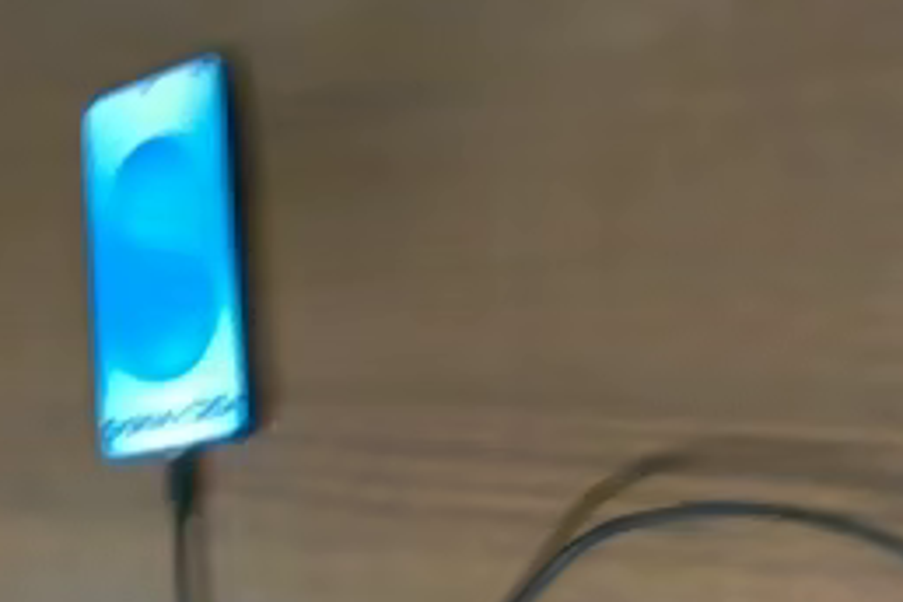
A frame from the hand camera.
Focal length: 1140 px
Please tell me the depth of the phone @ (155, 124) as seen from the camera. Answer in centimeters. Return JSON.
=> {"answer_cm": 47.5}
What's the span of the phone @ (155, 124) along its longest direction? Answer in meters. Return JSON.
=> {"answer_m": 0.158}
